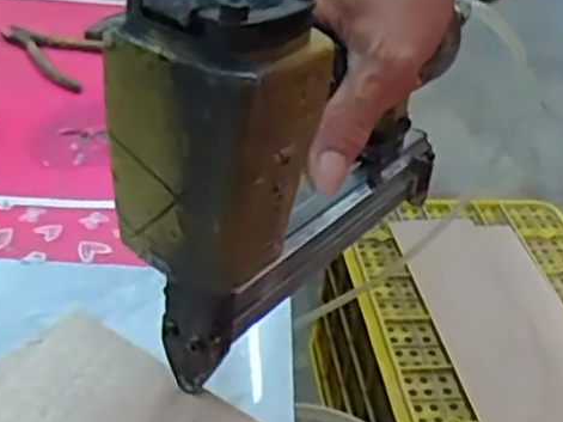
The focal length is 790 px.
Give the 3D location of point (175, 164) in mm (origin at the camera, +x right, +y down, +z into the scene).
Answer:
(-34, -15, 253)

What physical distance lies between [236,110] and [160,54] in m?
0.029

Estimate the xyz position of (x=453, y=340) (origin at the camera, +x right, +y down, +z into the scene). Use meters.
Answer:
(0.237, 0.177, 1.067)

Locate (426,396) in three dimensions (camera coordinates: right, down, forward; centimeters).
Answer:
(18.2, 23.2, 97.5)

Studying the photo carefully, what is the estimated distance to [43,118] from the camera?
2.276ft

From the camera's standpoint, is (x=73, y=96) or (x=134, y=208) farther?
(x=73, y=96)

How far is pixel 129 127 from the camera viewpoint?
258mm

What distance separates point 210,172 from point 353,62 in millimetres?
89

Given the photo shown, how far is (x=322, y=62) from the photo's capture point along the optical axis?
10.27 inches

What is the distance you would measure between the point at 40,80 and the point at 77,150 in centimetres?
12.0

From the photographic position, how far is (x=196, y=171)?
249 millimetres

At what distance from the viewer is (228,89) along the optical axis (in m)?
0.229

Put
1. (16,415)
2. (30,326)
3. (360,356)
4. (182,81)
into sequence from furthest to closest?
(360,356)
(30,326)
(16,415)
(182,81)

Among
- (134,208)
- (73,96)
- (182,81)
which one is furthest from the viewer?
(73,96)

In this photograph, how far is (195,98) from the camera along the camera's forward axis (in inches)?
9.30

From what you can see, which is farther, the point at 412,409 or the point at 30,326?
the point at 412,409

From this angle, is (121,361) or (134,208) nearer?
(134,208)

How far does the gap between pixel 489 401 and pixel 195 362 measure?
73.5 centimetres

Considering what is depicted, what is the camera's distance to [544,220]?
1322mm

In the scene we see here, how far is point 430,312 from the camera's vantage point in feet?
3.609

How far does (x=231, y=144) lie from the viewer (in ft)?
0.780

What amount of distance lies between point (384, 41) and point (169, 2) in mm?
98

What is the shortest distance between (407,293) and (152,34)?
0.921 metres
